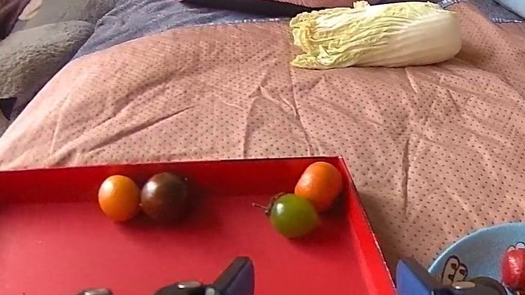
If you read the image row by row starting at the top edge, which of the napa cabbage at (376, 42) or the orange tomato at (119, 197) comes up first? Answer in JSON.

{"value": "the napa cabbage"}

If a robot planned a grasp for the napa cabbage at (376, 42) assuming it was the size of the orange tomato at (119, 197), would it underestimate or overestimate the object's width? Answer in JSON.

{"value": "underestimate"}

In the OpenGL convention, where the camera looks down the negative z axis, which object has the more negative z value, the napa cabbage at (376, 42) or the red fruit at (520, 269)? Answer in JSON.

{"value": "the napa cabbage"}

When the napa cabbage at (376, 42) is pulled away from the dark brown tomato at (165, 197), which side of the napa cabbage at (376, 42) goes first, left or right? Answer in JSON.

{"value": "right"}

To set a cup at the far right of the pair in the image, next to which object should it go, the green tomato at (294, 214) or the napa cabbage at (376, 42)? Answer in JSON.

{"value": "the napa cabbage"}

Which would take less wrapping paper to cover completely, the orange tomato at (119, 197) or the napa cabbage at (376, 42)? Answer in JSON.

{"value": "the orange tomato"}

